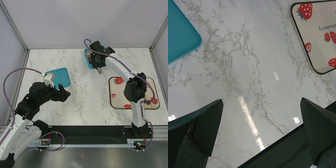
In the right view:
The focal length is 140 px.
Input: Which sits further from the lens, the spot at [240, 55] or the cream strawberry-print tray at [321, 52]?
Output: The cream strawberry-print tray at [321, 52]
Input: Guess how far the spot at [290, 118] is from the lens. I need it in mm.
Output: 399 millimeters
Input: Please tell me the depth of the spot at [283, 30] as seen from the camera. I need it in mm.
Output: 444 millimeters
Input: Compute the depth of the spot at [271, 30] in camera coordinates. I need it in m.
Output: 0.427 meters
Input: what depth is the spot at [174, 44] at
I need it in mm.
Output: 323 millimeters
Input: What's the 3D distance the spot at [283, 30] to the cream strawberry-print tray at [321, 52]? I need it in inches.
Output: 6.6 inches
